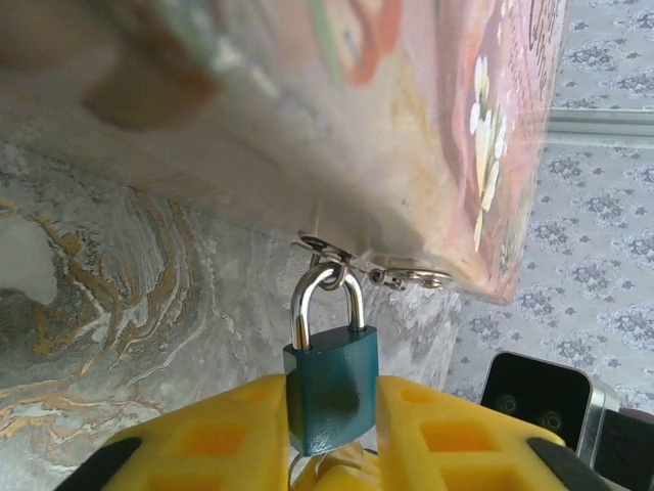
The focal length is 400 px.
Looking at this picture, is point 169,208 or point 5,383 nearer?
point 5,383

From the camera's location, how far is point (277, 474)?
0.07 m

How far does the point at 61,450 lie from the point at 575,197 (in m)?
0.73

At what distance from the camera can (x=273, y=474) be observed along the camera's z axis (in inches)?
2.70

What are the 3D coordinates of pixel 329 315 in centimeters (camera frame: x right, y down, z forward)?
(-0.1, 3.8, 22.1)

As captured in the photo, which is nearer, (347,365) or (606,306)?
(347,365)

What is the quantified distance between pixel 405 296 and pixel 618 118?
1.778 ft

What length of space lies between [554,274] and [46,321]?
67.8 cm

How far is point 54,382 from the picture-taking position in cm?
9.8

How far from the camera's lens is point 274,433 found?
0.07 meters

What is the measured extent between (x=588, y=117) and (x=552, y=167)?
0.09 meters

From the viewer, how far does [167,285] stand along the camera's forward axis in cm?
12.2

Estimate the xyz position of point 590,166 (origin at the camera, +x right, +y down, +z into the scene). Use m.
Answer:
(0.422, -0.131, 0.649)

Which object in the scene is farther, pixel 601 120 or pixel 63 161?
pixel 601 120

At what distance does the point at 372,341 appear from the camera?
0.322 ft

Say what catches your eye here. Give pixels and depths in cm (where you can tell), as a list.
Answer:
- metal clasp [393, 276]
- shackle [325, 302]: 21.5 cm
- padlock [325, 368]: 8.9 cm

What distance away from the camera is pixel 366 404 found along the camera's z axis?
0.318ft

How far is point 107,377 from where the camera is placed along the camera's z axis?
11.1 centimetres
